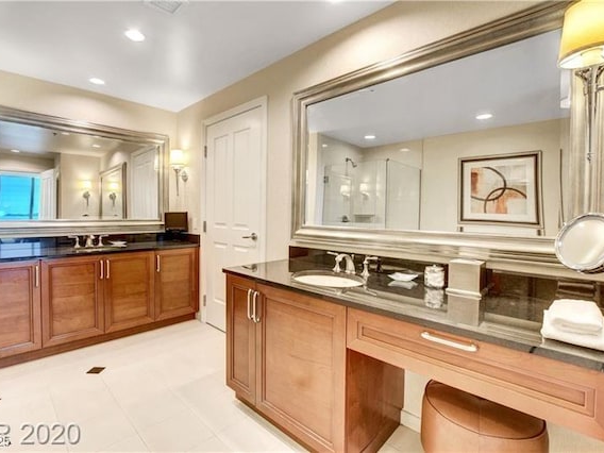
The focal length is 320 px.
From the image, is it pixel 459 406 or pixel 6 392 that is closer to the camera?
pixel 459 406

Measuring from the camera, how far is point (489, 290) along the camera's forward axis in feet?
4.97

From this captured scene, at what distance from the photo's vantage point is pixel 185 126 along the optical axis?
368cm

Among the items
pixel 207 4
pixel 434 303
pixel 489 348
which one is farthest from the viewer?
pixel 207 4

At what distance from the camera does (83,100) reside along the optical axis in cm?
309

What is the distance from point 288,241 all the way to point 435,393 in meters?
1.42

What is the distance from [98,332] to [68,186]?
144 centimetres

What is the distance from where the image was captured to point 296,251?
243 centimetres

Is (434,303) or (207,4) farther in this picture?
(207,4)

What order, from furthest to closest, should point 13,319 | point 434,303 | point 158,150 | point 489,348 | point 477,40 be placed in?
point 158,150, point 13,319, point 477,40, point 434,303, point 489,348

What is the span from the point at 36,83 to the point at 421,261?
358 centimetres

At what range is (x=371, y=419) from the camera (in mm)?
1588

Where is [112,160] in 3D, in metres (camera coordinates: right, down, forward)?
(-2.04, -0.71, 3.32)

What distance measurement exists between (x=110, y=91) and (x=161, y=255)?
1745 mm

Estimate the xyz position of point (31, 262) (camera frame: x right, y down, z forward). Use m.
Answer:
(-2.13, 0.28, 2.42)

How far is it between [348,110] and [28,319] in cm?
292

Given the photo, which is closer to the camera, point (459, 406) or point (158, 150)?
point (459, 406)

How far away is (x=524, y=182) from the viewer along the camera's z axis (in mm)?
1477

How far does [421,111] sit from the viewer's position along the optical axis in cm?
180

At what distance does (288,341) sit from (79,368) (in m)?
1.91

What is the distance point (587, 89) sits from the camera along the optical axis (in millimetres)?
1204

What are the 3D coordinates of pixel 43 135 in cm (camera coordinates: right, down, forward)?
(-242, -85, 288)

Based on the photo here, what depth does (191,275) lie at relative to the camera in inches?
137
